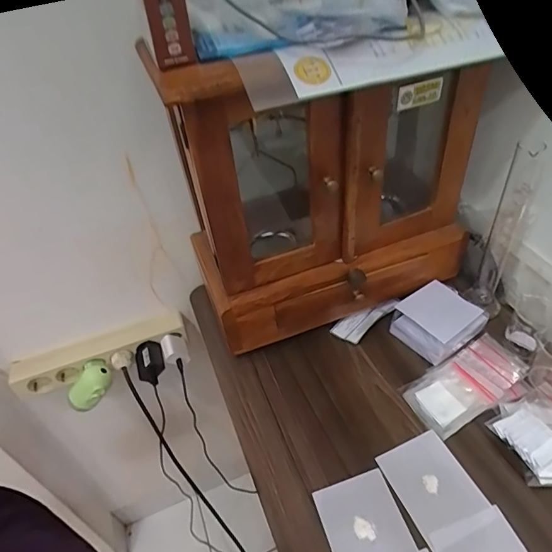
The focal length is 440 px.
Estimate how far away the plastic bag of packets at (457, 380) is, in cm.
57.4
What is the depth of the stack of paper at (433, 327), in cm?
63.3
